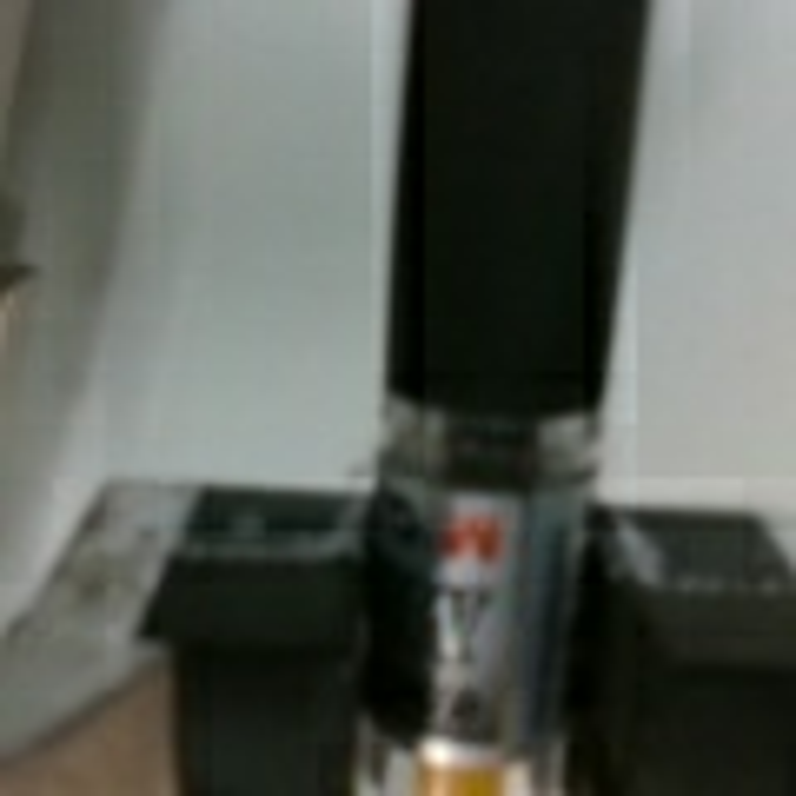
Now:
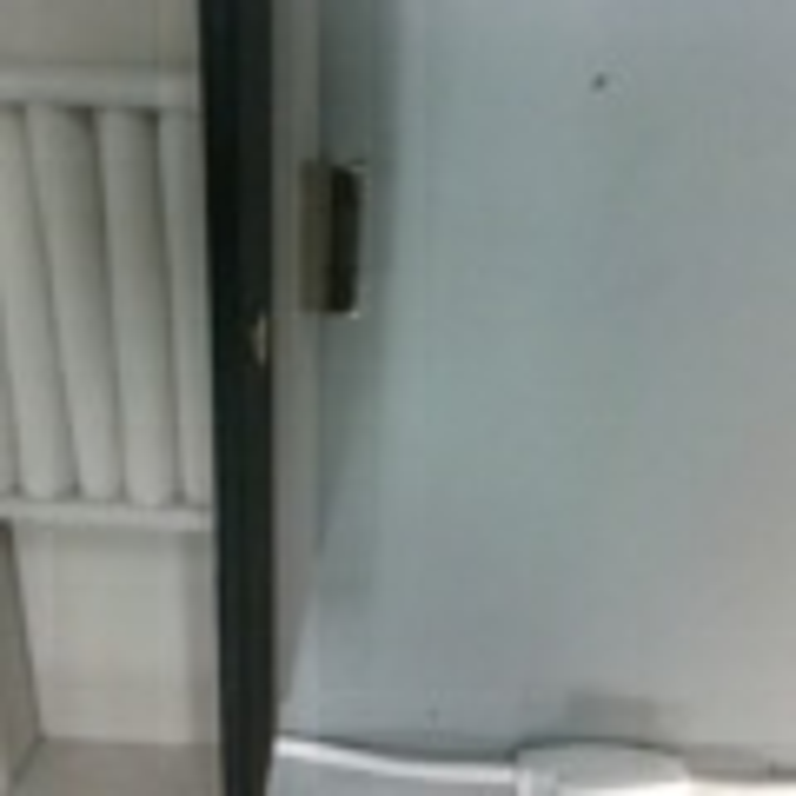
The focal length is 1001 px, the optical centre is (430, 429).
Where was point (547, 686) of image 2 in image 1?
out of view
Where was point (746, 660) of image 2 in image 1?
out of view
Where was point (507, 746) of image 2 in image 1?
out of view
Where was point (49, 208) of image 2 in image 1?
out of view
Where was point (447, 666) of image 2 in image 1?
out of view
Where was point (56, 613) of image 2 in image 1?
out of view
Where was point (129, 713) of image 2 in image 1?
out of view
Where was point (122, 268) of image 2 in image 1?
out of view
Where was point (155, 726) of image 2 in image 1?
out of view
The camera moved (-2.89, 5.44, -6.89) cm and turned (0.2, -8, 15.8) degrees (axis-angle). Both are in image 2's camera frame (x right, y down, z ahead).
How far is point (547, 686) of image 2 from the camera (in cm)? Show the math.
Same point in image 1: out of view, so can't triangulate
Depth: about 34.2 cm
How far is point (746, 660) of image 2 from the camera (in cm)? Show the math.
Same point in image 1: out of view, so can't triangulate
Depth: about 33.5 cm
